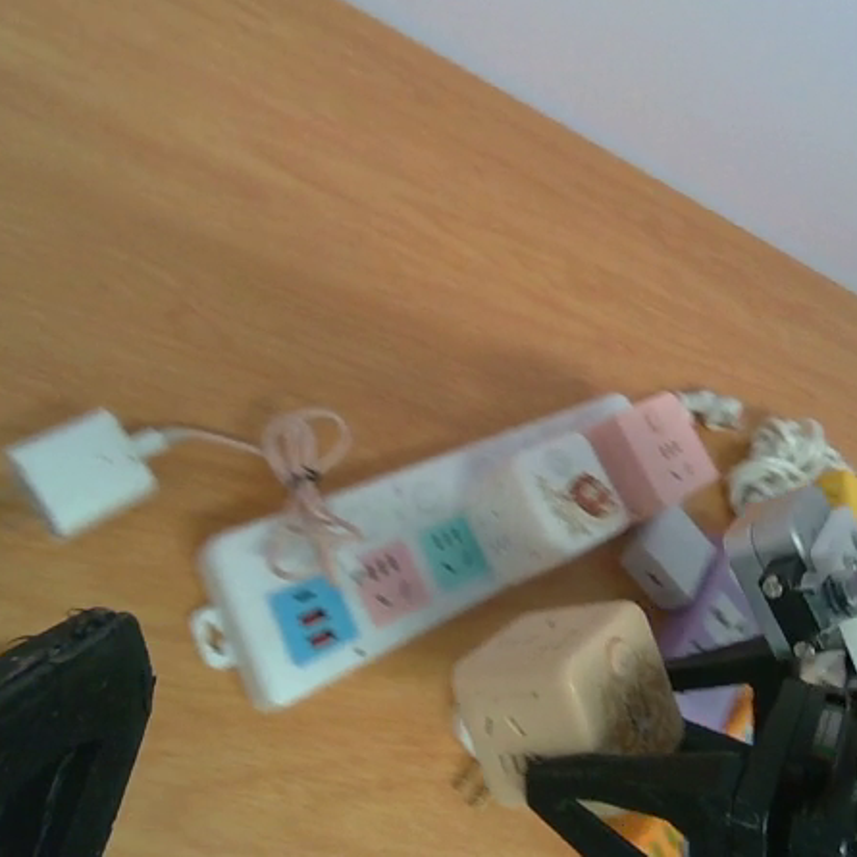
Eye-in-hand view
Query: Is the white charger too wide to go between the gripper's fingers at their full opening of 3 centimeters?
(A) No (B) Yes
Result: B
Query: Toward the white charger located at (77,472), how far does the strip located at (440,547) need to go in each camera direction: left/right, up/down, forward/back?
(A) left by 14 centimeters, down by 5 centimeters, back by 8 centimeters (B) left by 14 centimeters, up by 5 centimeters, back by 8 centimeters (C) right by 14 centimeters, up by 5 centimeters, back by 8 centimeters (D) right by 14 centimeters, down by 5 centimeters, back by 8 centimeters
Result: B
